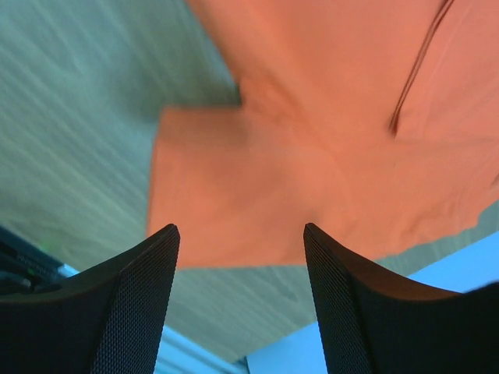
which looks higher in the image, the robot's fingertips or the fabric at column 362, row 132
the fabric at column 362, row 132
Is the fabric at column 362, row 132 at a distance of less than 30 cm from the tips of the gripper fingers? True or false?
true
